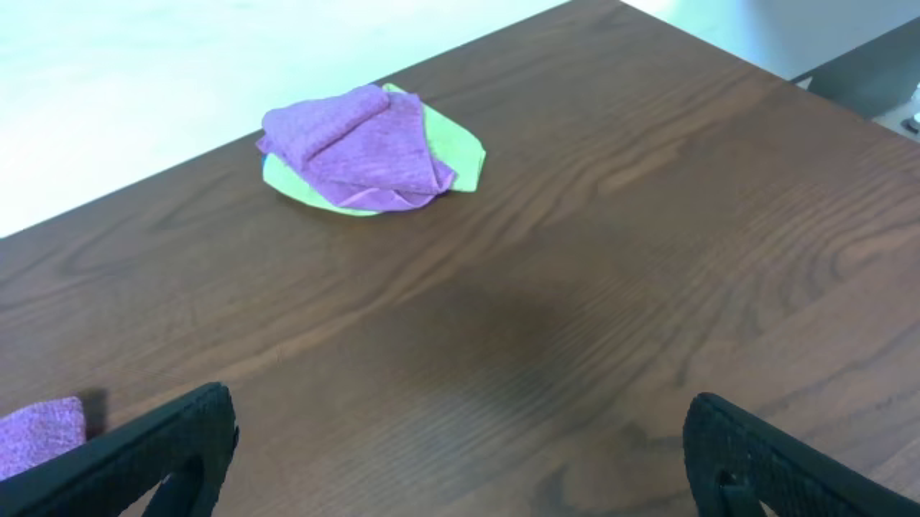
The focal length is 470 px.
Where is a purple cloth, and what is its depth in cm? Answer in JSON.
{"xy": [347, 138], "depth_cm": 45.2}
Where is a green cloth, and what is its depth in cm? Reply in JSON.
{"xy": [454, 145], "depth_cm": 48.5}
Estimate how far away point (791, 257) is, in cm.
38.4
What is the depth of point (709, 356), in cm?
34.3
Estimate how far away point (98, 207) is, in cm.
55.5
